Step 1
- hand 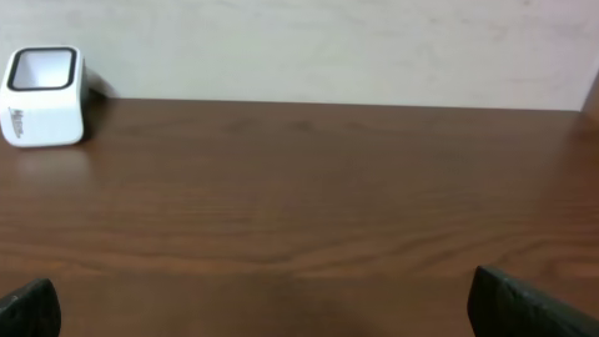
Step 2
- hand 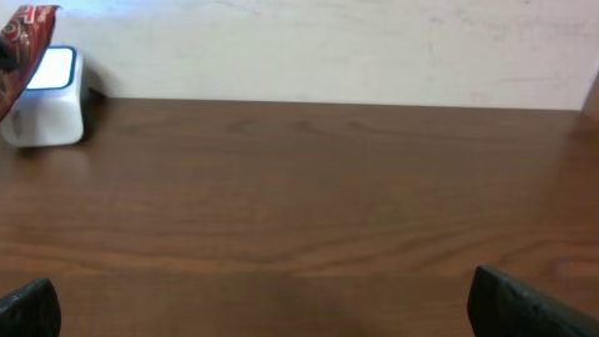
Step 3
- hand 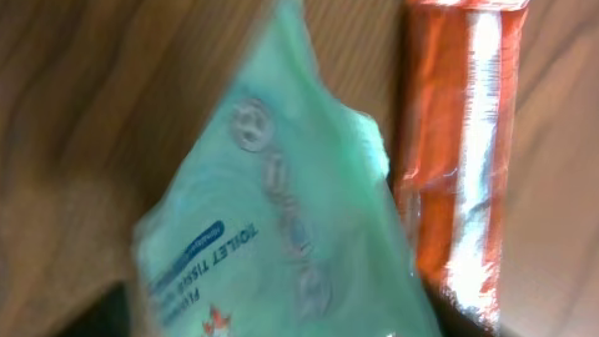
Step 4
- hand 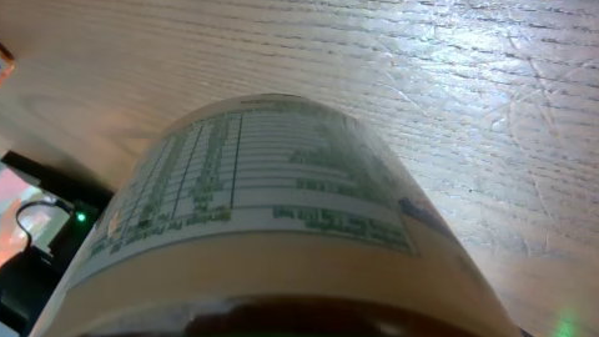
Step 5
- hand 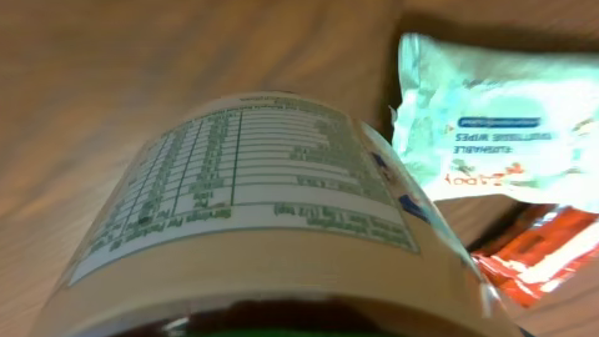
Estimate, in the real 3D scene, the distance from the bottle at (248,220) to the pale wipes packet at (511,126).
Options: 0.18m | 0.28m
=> 0.18m
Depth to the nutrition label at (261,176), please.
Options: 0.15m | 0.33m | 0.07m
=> 0.07m
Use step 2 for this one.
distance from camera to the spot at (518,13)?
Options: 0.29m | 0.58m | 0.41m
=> 0.58m
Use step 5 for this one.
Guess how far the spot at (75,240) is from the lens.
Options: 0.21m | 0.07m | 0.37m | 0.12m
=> 0.21m
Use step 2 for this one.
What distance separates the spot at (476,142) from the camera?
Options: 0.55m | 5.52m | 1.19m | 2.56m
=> 0.55m
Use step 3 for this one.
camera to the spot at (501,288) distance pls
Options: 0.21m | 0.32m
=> 0.21m
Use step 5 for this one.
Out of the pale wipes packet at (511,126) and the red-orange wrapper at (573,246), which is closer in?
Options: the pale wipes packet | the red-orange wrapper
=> the pale wipes packet
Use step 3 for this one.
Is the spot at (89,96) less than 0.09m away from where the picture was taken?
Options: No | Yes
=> No
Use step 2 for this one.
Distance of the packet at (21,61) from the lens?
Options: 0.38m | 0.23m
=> 0.38m
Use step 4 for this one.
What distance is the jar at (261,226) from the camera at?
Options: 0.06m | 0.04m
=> 0.06m
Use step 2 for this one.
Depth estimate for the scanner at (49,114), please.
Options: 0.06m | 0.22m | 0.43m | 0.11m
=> 0.43m
